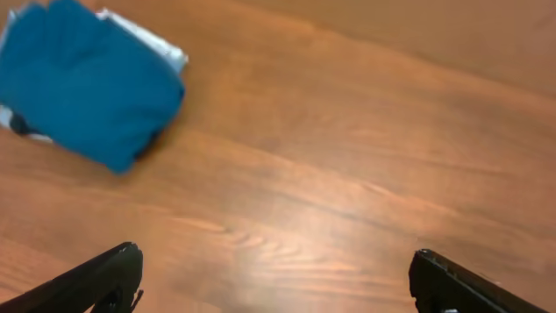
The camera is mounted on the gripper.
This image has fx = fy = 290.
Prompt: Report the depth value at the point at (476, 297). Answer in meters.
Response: 0.065

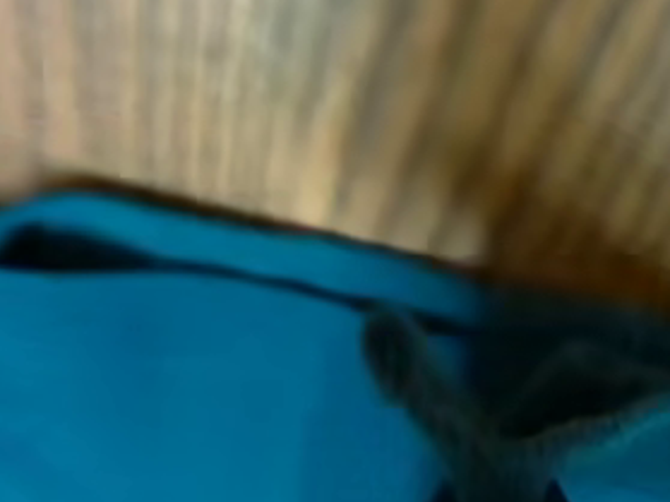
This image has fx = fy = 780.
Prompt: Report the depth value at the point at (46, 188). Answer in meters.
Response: 0.144

